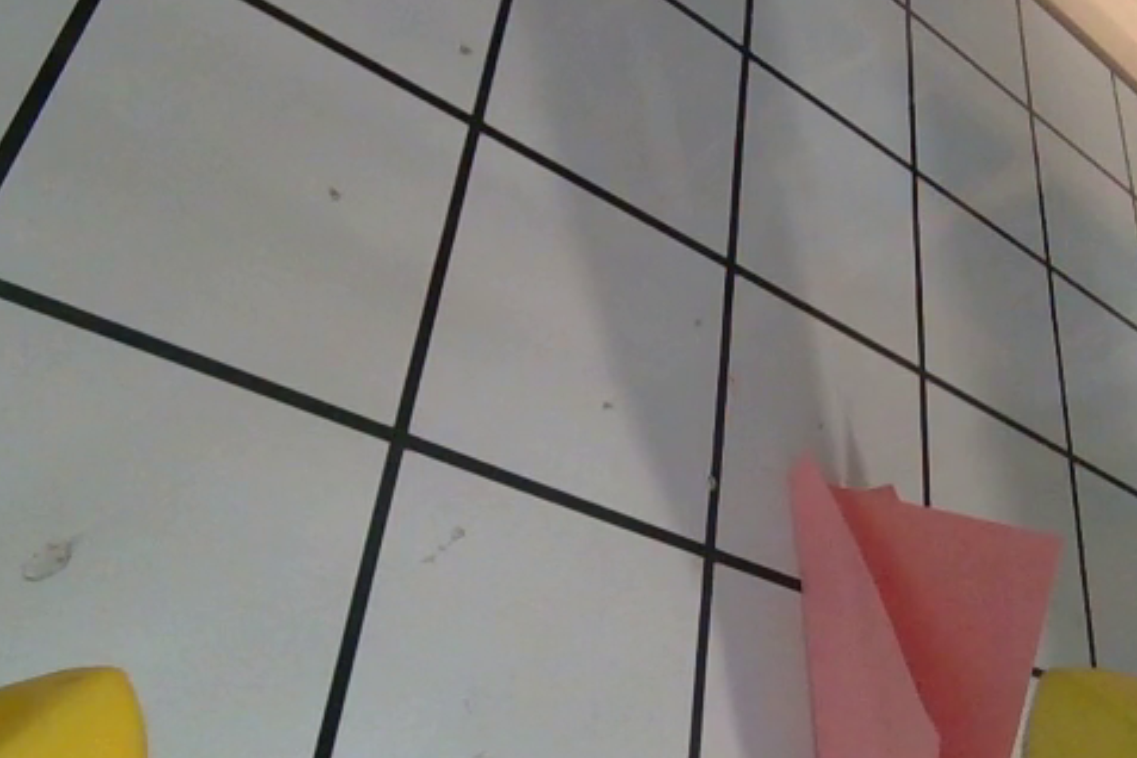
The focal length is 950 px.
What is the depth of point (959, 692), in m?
0.270
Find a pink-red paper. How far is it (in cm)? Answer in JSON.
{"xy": [961, 582], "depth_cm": 27.6}
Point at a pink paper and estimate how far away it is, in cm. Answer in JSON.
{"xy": [875, 742], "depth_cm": 26.1}
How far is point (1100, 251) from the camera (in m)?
0.491
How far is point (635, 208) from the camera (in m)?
0.300
